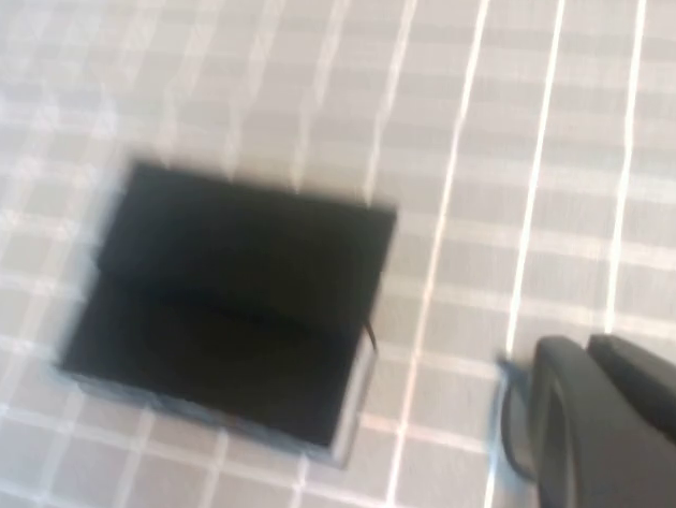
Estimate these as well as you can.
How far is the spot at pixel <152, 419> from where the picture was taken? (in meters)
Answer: 0.374 meters from the camera.
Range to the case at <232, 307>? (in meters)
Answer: Roughly 0.351 meters from the viewpoint.
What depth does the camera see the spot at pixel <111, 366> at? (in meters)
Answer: The spot at pixel <111, 366> sits about 0.350 meters away.
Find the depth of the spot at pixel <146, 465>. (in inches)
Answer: I'd say 14.3 inches.
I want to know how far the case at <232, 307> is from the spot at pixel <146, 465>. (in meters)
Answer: Just about 0.104 meters.
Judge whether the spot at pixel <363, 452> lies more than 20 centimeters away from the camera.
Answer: Yes
